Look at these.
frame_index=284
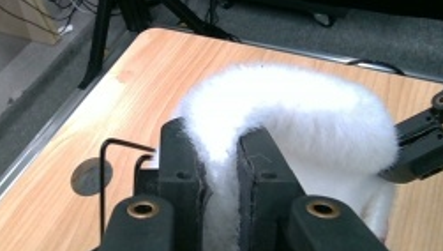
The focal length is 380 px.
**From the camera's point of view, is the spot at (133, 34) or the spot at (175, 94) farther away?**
the spot at (133, 34)

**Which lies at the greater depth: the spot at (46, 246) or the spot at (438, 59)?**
the spot at (438, 59)

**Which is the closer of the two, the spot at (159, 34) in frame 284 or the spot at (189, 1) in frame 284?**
the spot at (159, 34) in frame 284

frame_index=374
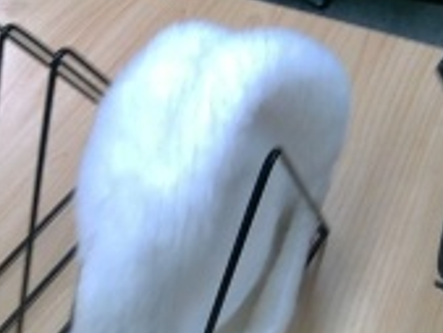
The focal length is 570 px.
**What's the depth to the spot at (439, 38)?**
approximately 139 centimetres

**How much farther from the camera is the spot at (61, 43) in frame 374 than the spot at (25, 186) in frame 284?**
7 centimetres

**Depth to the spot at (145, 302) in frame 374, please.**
approximately 19 centimetres

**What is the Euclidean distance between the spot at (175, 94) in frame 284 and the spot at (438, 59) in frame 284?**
approximately 108 centimetres

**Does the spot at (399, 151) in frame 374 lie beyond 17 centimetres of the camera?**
yep

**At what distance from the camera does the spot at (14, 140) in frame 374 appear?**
approximately 42 centimetres

